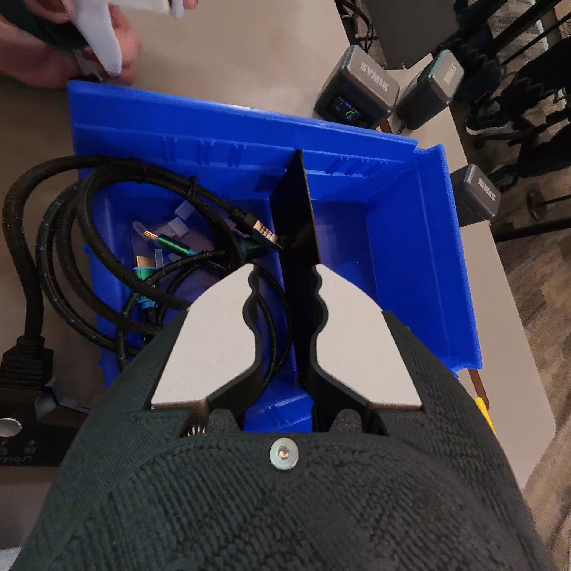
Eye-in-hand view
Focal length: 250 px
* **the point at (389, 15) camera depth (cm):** 36.9
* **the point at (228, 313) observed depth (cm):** 9.3
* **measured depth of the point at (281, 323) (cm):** 25.7
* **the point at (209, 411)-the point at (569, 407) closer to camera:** point at (209, 411)
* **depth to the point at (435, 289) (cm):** 24.8
